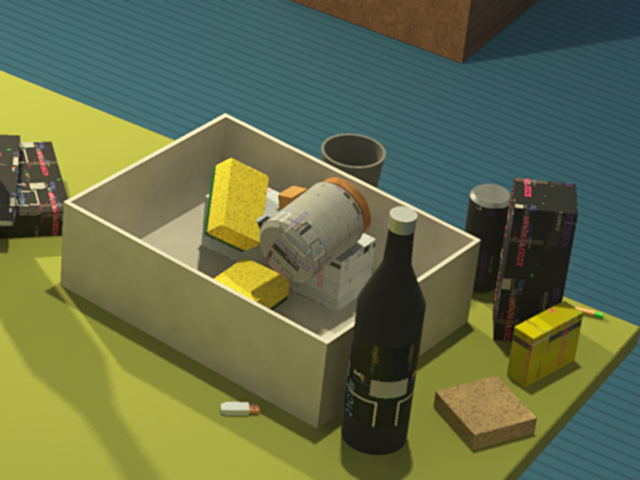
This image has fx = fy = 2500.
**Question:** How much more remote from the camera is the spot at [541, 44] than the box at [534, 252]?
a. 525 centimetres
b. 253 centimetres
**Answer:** b. 253 centimetres

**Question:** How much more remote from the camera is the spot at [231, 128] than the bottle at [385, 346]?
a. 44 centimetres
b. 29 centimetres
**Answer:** a. 44 centimetres

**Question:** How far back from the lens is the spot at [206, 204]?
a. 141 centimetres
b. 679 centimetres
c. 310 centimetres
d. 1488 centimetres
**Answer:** c. 310 centimetres

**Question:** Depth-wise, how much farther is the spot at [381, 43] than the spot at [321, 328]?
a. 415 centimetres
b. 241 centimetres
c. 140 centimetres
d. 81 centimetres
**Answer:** b. 241 centimetres

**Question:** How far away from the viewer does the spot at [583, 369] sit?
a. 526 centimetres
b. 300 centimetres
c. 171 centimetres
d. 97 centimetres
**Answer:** b. 300 centimetres

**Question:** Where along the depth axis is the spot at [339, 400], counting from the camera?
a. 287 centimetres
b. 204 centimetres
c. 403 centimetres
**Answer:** a. 287 centimetres

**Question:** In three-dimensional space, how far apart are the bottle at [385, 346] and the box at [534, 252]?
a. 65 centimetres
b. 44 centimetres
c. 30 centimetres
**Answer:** c. 30 centimetres

